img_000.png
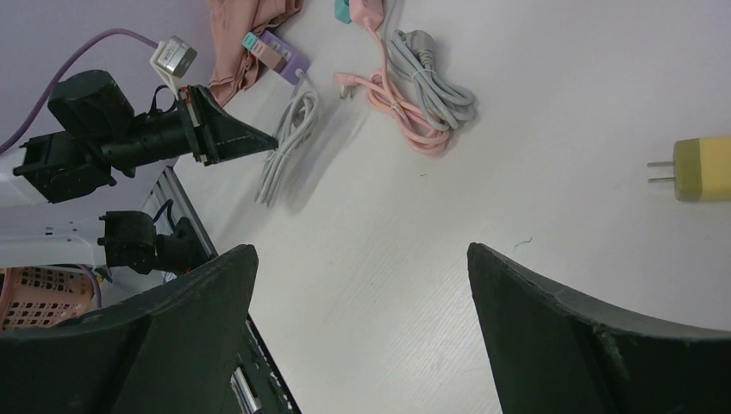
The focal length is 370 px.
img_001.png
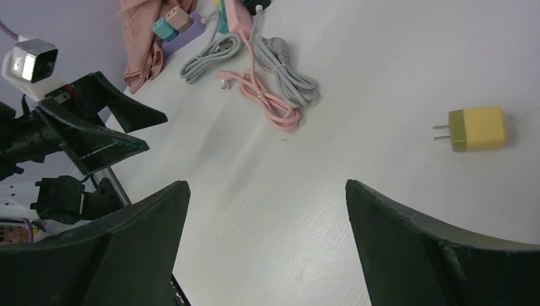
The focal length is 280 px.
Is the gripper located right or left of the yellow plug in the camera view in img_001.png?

Left

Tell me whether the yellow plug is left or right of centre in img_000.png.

Right

